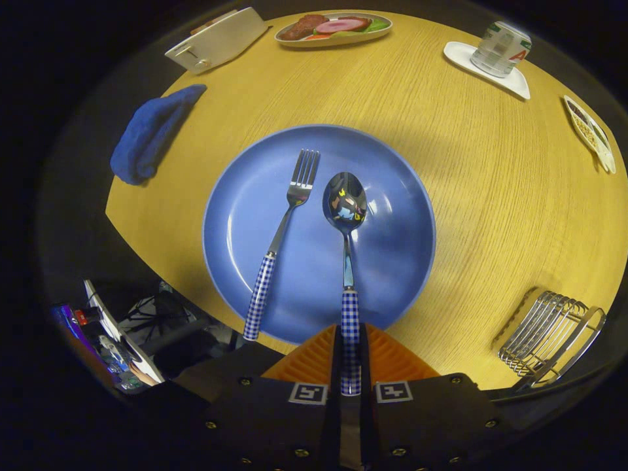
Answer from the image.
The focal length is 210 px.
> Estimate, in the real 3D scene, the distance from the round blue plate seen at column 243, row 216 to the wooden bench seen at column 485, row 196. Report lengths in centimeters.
23.9 centimeters
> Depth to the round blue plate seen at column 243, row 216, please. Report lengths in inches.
8.1 inches
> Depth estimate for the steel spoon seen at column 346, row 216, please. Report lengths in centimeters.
16.8 centimeters
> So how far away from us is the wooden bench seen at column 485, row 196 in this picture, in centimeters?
15.4 centimeters
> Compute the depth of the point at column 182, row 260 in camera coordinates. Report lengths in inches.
9.8 inches
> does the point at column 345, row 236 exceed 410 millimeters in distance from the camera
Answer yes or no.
No
